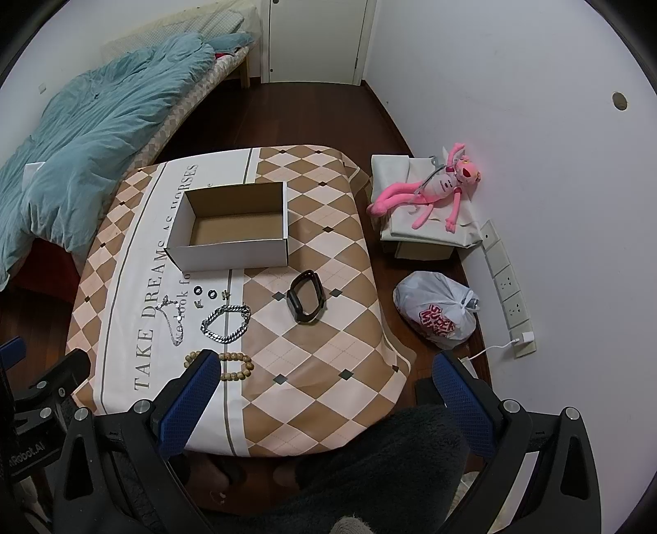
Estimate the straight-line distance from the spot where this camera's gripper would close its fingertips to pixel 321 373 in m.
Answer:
0.20

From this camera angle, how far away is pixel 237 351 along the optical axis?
1.053 feet

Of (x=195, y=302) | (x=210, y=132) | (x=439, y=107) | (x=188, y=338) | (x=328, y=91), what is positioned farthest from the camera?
(x=328, y=91)

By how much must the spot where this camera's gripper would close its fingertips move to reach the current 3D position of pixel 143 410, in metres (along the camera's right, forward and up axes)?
(-0.062, -0.069, -0.008)

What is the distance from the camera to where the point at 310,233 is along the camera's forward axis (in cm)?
42.4

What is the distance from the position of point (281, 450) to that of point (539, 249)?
726mm

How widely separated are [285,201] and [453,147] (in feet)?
2.46

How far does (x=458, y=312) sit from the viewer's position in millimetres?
655

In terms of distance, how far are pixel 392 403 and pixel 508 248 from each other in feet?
2.01

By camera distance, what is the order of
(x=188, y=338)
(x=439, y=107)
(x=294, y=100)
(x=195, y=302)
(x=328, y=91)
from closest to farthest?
(x=188, y=338) → (x=195, y=302) → (x=439, y=107) → (x=294, y=100) → (x=328, y=91)

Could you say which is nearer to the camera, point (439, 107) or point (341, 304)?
point (341, 304)

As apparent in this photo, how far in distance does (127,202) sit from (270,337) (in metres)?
0.47

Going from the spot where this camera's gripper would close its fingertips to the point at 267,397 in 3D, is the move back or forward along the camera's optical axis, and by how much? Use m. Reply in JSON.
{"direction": "forward", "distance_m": 0.164}

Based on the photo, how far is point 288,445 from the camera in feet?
0.91

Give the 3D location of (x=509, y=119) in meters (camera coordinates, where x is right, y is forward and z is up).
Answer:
(0.547, 0.489, 0.477)

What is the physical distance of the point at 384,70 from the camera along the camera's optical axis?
1.37 metres

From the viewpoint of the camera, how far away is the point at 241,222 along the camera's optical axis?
0.42m

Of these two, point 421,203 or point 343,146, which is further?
point 343,146

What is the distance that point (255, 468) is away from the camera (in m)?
0.57

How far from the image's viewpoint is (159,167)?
1.605 feet

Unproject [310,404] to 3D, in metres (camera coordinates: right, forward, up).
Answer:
(-0.020, 0.294, -0.159)

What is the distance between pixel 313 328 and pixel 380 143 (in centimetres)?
141.6

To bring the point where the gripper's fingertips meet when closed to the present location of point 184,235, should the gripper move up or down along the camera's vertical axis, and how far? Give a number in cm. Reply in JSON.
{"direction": "up", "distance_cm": 10.8}

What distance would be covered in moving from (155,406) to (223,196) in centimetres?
38.9

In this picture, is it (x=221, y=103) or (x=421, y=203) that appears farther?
(x=221, y=103)

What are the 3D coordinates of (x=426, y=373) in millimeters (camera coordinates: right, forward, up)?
(331, 754, -310)

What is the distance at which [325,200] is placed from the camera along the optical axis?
0.46 metres
